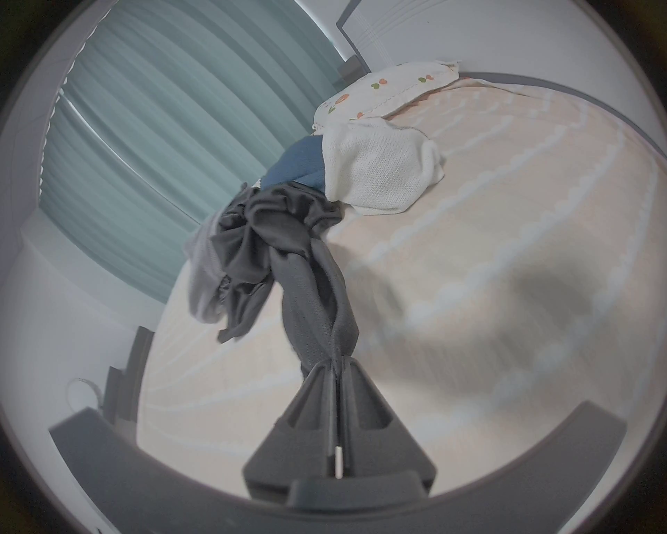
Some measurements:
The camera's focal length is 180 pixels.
If I drew a straight line from the point at column 480, row 190 to the point at column 371, row 314, how long would it be?
A: 0.349 m B: 0.160 m C: 0.760 m D: 1.655 m
B: 0.160 m
I wonder if the point at column 282, row 259 is further away from the camera than the point at column 444, row 215.
A: No B: Yes
B: Yes
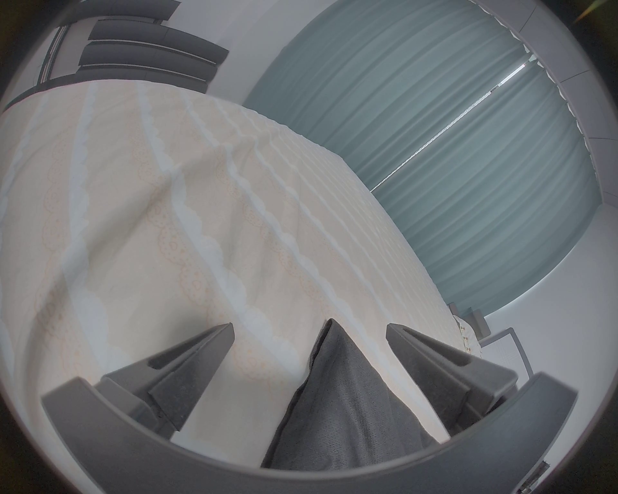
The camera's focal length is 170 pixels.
If I drew a straight line from the point at column 339, row 268 to the point at column 282, row 344, how long would it be?
A: 0.116 m B: 0.188 m
A: 0.116 m
I wonder if the point at column 282, row 344 is further away from the camera than the point at column 297, row 284.
A: No B: Yes
A: No
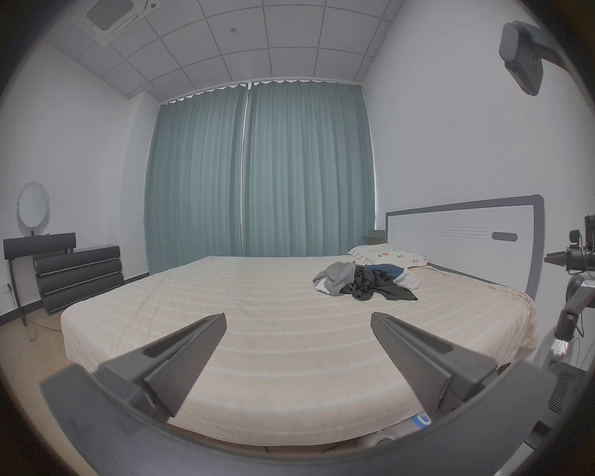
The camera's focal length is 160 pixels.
If I drew a straight line from the point at column 252, row 257 to the point at column 306, row 107, how long would it be?
A: 2.040 m B: 1.435 m
A: 2.040 m
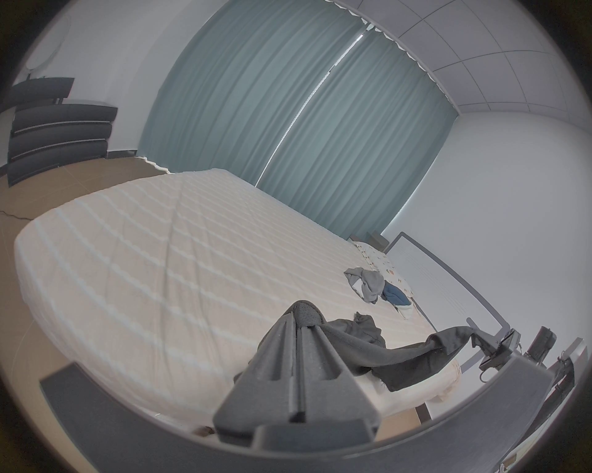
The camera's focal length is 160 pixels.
If I drew a straight line from the point at column 437, row 196 to the point at column 359, row 163, how long would it be?
A: 0.966 m B: 1.556 m
A: 0.966 m
